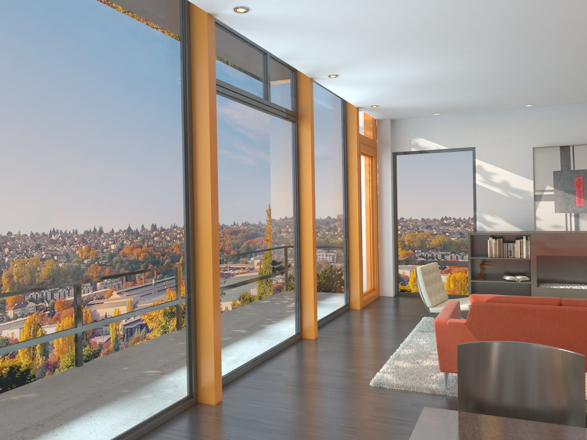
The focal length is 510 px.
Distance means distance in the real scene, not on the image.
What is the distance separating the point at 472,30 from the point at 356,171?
11.5 ft

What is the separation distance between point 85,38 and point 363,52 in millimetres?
2893

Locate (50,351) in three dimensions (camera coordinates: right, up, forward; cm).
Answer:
(-138, -77, 288)

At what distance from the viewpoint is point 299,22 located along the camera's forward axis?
4297 mm

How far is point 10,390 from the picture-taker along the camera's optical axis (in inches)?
104

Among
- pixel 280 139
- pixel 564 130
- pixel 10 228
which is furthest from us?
pixel 564 130

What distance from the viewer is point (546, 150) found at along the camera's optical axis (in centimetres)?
800

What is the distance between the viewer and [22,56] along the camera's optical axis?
2742 millimetres

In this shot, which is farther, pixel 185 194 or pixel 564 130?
pixel 564 130

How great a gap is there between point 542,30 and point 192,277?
379cm

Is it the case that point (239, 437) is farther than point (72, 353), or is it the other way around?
point (239, 437)

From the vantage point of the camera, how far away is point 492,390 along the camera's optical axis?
2170 millimetres

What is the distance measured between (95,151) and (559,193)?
7.07m

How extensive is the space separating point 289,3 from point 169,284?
7.69 feet

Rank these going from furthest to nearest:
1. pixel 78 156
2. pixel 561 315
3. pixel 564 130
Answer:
pixel 564 130
pixel 561 315
pixel 78 156

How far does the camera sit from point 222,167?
181 inches

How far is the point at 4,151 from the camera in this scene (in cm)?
264

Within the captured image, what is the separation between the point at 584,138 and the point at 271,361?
6096 mm

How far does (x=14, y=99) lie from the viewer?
2694mm

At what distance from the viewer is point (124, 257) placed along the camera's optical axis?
344 centimetres

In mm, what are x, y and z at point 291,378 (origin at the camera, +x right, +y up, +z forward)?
(-19, -1507, 4702)

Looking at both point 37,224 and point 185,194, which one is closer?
point 37,224

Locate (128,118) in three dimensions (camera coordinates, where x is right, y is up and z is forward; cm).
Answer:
(-114, 67, 349)
